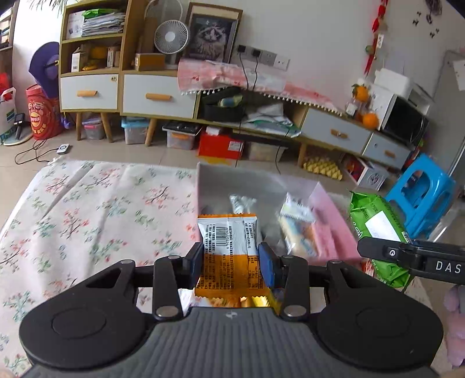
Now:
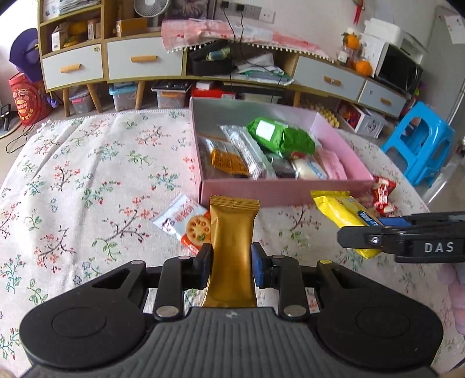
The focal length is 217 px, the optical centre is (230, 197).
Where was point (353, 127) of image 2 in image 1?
[356, 179]
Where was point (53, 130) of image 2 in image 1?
[64, 169]
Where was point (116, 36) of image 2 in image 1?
[134, 69]
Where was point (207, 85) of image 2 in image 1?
[216, 130]
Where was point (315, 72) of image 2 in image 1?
[323, 125]
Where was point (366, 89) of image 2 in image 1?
[371, 142]
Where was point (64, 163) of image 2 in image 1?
[74, 210]
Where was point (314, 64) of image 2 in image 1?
[322, 117]
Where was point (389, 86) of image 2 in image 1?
[394, 139]
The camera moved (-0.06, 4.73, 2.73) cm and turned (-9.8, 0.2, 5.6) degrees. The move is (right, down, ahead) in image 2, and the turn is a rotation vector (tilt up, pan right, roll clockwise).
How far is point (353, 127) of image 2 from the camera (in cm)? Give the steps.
In image 1: (356, 179)
Lens distortion: too large to triangulate
Depth by eye ≈ 123.8 cm
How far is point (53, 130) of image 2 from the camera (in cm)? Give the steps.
In image 1: (64, 169)
Lens distortion: too large to triangulate
Depth by eye ≈ 29.3 cm
